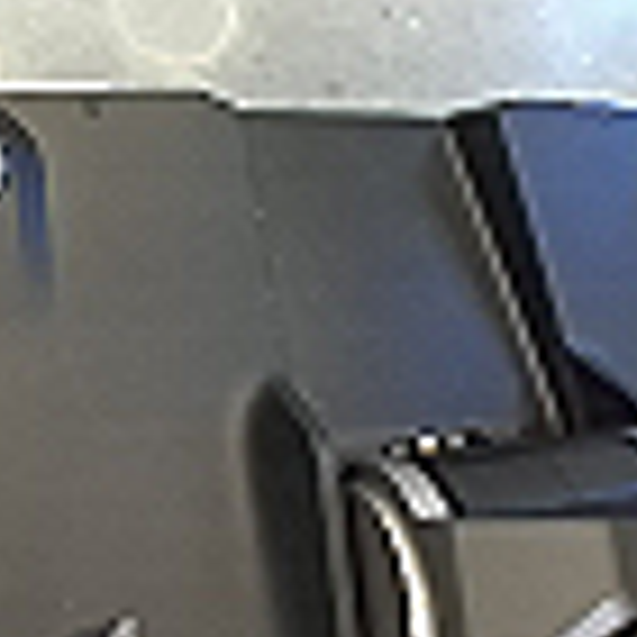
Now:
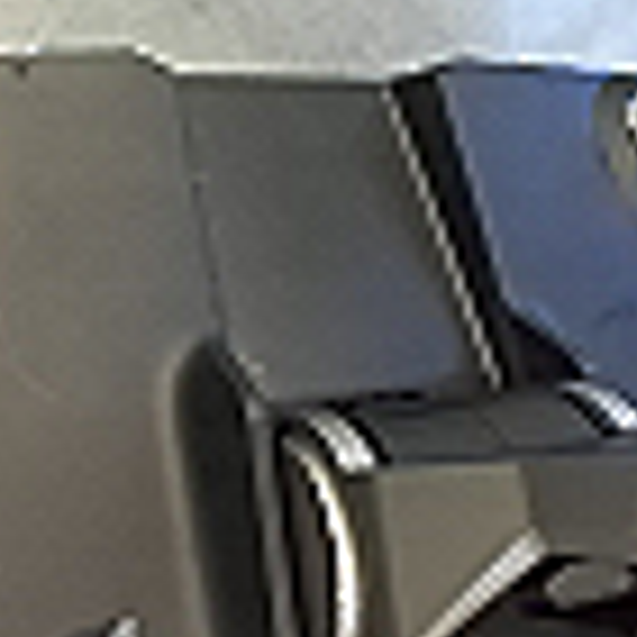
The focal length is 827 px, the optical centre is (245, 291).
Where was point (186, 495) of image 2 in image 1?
[254, 536]
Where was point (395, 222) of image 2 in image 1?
[455, 261]
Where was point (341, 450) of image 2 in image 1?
[413, 497]
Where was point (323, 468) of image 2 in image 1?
[395, 514]
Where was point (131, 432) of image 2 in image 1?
[200, 471]
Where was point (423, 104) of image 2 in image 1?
[481, 141]
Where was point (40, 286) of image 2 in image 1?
[112, 324]
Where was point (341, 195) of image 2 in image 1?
[401, 233]
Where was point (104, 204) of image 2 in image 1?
[174, 243]
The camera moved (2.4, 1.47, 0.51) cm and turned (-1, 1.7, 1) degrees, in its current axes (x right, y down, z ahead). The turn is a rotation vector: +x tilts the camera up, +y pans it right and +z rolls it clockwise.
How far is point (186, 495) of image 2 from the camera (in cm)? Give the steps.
In image 1: (254, 536)
Lens distortion: small
Corrected for the turn = (254, 536) rotated by (1, -1.7, -1) degrees = (234, 520)
Disparity in x = 234 - 186 = 48 px
Pixels from centre = 234 - 245 = -11 px
Depth = (focal length * move right - pixels from centre * move ahead) / disparity = (827 * 2.4 - (-11) * 0.51) / 48 = (1984.8 - (-5.61)) / 48 = 1990.41 / 48 = 41.5 cm
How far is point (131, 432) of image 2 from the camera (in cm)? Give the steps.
In image 1: (200, 471)
Lens distortion: small
Corrected for the turn = (200, 471) rotated by (1, -1.7, -1) degrees = (179, 457)
Disparity in x = 179 - 131 = 48 px
Pixels from centre = 179 - 245 = -66 px
Depth = (focal length * move right - pixels from centre * move ahead) / disparity = (827 * 2.4 - (-66) * 0.51) / 48 = (1984.8 - (-33.66)) / 48 = 2018.46 / 48 = 42.1 cm
